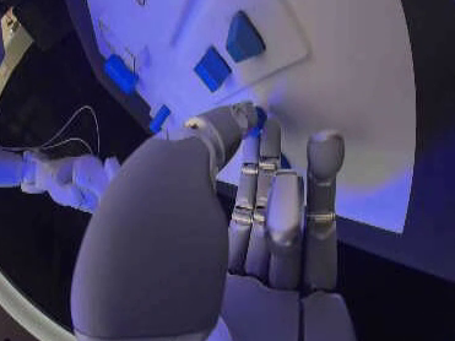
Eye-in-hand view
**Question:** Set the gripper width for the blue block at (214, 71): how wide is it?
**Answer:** I'd estimate 2.0 centimeters.

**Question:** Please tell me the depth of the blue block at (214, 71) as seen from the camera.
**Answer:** Somewhere near 11.3 centimeters.

